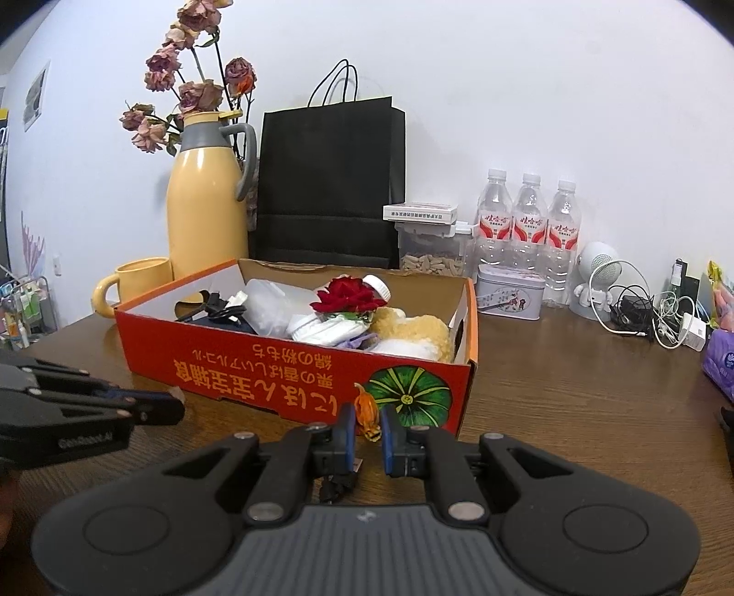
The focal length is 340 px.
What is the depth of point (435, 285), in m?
0.410
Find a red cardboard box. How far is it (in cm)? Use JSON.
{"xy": [302, 381], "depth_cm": 23.1}
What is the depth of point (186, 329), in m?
0.243
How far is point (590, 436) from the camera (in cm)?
23.1
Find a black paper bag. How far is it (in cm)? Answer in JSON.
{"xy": [332, 164], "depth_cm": 51.7}
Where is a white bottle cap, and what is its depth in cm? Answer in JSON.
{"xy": [370, 280], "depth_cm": 29.8}
